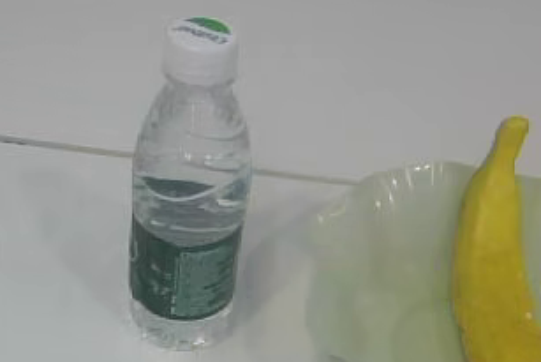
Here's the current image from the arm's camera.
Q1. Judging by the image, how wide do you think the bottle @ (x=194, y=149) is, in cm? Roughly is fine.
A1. Something like 5 cm.

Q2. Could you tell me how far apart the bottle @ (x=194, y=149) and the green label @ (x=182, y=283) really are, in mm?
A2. Around 72 mm.

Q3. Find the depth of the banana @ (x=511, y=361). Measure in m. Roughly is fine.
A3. Approximately 0.44 m.

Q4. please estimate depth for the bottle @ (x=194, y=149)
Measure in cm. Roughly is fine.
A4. Somewhere near 39 cm.

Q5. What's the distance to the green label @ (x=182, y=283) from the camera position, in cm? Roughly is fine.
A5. Maybe 43 cm.

